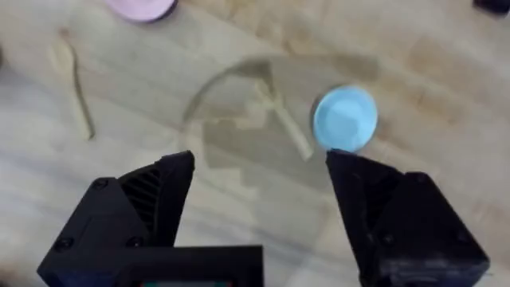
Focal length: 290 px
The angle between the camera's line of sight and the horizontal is 77°.
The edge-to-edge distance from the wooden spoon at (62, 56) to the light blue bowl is 26.2 centimetres.
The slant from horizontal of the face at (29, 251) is 0°.
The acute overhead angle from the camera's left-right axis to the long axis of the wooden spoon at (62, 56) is 74°.
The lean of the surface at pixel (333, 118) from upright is 85°.
